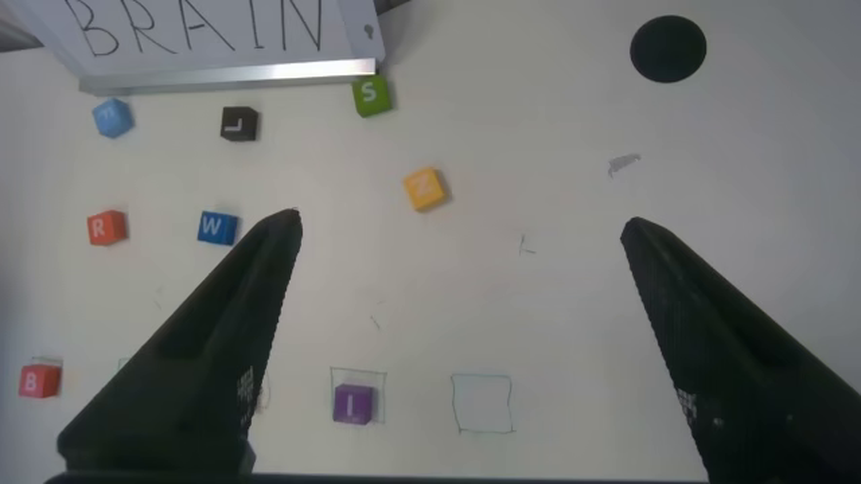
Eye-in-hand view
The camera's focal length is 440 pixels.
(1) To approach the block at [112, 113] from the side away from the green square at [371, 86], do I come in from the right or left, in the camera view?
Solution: Left
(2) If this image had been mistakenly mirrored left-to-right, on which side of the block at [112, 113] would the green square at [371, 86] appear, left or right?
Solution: Left
